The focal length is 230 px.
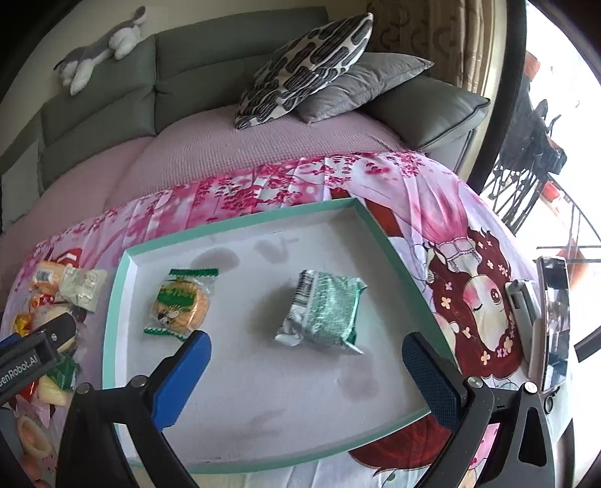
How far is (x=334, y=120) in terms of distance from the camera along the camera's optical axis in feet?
1.57

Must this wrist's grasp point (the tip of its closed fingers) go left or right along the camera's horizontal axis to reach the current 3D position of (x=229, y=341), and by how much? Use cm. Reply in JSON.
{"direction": "left", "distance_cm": 6.7}

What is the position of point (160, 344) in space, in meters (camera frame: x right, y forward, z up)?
(-0.138, 0.180, -0.076)

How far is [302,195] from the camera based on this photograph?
312 millimetres

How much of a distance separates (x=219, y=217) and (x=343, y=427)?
0.902 ft

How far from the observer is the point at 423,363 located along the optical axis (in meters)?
0.08

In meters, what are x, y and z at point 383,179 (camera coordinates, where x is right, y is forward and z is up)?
(0.128, 0.341, 0.138)

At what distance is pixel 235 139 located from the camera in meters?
0.43

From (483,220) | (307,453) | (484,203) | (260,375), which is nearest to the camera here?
(307,453)

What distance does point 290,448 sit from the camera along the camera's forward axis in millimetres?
133

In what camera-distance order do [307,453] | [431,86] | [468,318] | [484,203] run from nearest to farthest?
[307,453] → [468,318] → [484,203] → [431,86]

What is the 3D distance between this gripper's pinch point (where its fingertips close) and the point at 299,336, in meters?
0.05

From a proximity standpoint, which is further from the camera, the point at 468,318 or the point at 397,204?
the point at 397,204

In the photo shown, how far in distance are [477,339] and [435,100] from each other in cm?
55.4

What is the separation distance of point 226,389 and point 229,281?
10.7 centimetres

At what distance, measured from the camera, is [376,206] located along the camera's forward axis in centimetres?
30.0

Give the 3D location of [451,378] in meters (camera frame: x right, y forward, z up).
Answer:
(0.054, 0.065, -0.041)

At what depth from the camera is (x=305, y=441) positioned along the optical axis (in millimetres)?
137

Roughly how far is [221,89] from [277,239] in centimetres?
80.0

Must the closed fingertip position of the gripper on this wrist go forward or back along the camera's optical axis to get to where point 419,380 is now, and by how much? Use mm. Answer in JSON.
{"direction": "back", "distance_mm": 45}

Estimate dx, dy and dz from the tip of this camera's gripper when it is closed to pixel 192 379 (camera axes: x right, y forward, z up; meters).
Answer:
(-0.050, -0.046, -0.013)

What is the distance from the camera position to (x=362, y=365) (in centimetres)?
17.4

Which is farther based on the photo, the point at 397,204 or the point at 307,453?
the point at 397,204

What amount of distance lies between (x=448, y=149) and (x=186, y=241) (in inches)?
24.91

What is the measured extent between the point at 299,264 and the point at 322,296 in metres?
0.07

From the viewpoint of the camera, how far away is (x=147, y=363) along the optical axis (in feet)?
0.55

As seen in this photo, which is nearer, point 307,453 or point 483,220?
point 307,453
